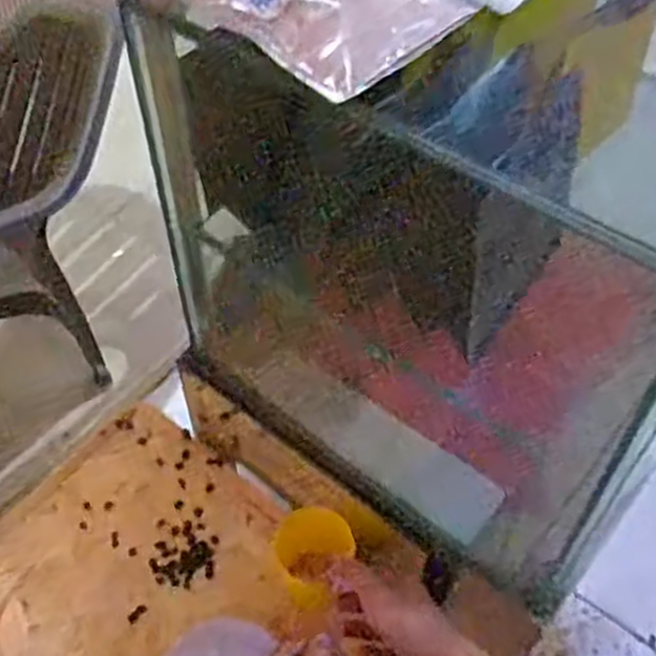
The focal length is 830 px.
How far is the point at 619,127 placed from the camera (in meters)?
0.733

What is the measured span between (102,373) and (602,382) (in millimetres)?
1211

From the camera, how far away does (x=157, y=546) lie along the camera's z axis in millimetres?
834

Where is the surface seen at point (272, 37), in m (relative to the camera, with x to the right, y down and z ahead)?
(-0.031, -0.157, 0.446)

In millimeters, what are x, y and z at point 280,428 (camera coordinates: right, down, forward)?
(-44, 90, 753)

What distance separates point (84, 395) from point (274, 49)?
139.8cm

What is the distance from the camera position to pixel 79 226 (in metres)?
1.843

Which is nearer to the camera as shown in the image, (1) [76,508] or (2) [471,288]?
(2) [471,288]

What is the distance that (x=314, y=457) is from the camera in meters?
0.738

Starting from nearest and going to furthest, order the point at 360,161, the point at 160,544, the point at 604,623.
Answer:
the point at 360,161, the point at 160,544, the point at 604,623

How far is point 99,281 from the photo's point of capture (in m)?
1.886

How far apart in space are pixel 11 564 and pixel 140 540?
13.2 centimetres

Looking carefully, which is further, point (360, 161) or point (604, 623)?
point (604, 623)

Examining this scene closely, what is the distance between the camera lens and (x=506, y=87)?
23.16 inches

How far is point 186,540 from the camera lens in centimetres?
84.1

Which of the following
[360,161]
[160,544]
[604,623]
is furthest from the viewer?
[604,623]

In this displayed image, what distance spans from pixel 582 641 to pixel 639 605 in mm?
127

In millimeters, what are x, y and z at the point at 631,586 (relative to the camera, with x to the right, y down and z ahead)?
(520, 447, 1523)

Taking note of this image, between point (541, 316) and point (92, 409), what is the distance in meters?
1.216

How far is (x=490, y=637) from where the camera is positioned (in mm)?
712

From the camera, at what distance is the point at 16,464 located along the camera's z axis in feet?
5.580

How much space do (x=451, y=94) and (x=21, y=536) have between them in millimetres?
601
